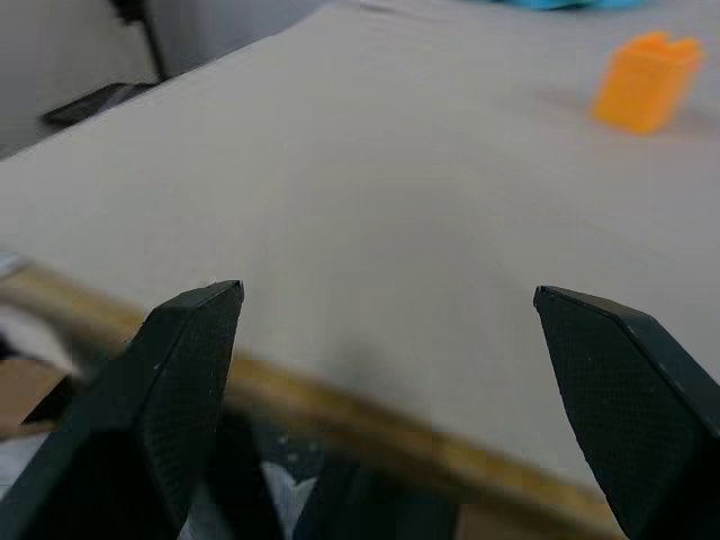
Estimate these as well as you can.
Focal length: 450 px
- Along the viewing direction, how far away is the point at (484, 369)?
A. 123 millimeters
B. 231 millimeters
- A
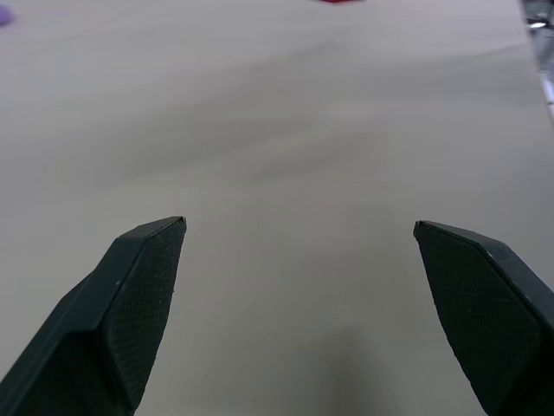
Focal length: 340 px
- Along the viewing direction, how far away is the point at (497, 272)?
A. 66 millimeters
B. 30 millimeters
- A
